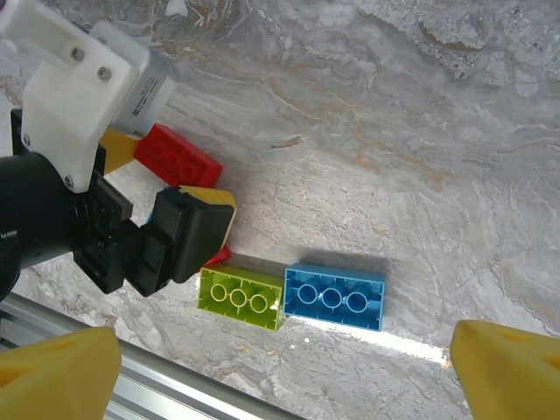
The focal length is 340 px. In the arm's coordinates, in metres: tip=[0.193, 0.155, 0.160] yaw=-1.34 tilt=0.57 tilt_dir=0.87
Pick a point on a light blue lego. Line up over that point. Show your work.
Light blue lego: pixel (334, 296)
Where the gripper would land: (362, 261)
Error right in the picture ≈ -0.015 m
Error up in the picture ≈ -0.021 m
Picture right, in the arm's axes = (cos(yaw), sin(yaw)) = (cos(-1.34), sin(-1.34)) = (0.229, -0.973)
Picture up, in the arm's axes = (-sin(yaw), cos(yaw)) = (0.973, 0.229)
Move = error right * picture right + error up * picture up = -0.015 * (0.229, -0.973) + (-0.021) * (0.973, 0.229) = (-0.024, 0.010) m
New position = tip + move = (0.193, 0.155) + (-0.024, 0.010) = (0.169, 0.165) m
Distance to move = sqrt((-0.024)^2 + 0.010^2) = 0.026 m
Lined up already (within 0.02 m)? 0.026 >= 0.02, so no
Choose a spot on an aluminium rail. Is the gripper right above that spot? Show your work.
Aluminium rail: pixel (162, 379)
Where the gripper would land: (362, 261)
Error right in the picture ≈ -0.175 m
Error up in the picture ≈ -0.109 m
Picture right, in the arm's axes = (cos(yaw), sin(yaw)) = (cos(-1.34), sin(-1.34)) = (0.229, -0.973)
Picture up, in the arm's axes = (-sin(yaw), cos(yaw)) = (0.973, 0.229)
Move = error right * picture right + error up * picture up = -0.175 * (0.229, -0.973) + (-0.109) * (0.973, 0.229) = (-0.146, 0.145) m
New position = tip + move = (0.193, 0.155) + (-0.146, 0.145) = (0.047, 0.300) m
Distance to move = sqrt((-0.146)^2 + 0.145^2) = 0.206 m
Lined up (within 0.02 m)? 0.206 >= 0.02, so no
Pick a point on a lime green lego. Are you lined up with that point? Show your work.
Lime green lego: pixel (241, 297)
Where the gripper would land: (362, 261)
Error right in the picture ≈ -0.084 m
Error up in the picture ≈ -0.026 m
Picture right, in the arm's axes = (cos(yaw), sin(yaw)) = (cos(-1.34), sin(-1.34)) = (0.229, -0.973)
Picture up, in the arm's axes = (-sin(yaw), cos(yaw)) = (0.973, 0.229)
Move = error right * picture right + error up * picture up = -0.084 * (0.229, -0.973) + (-0.026) * (0.973, 0.229) = (-0.045, 0.076) m
New position = tip + move = (0.193, 0.155) + (-0.045, 0.076) = (0.148, 0.231) m
Distance to move = sqrt((-0.045)^2 + 0.076^2) = 0.088 m
Lined up (within 0.02 m)? 0.088 >= 0.02, so no
